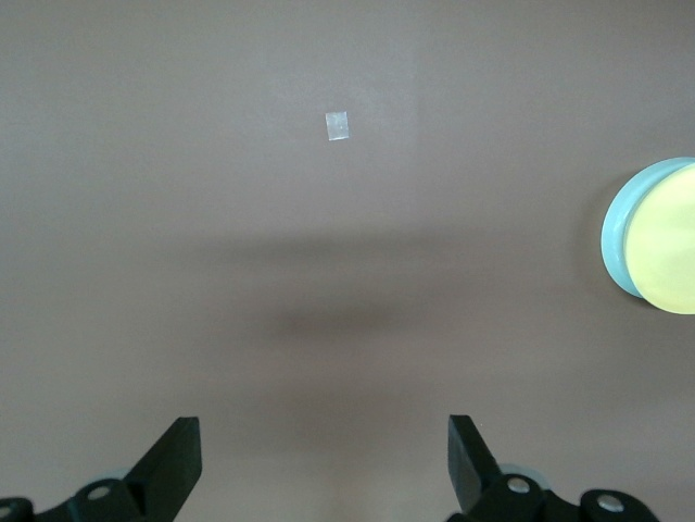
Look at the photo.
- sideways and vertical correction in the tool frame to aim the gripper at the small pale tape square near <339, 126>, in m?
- left: 0.004 metres; up: 0.194 metres
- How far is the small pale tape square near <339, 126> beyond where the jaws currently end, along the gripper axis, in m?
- about 0.341 metres
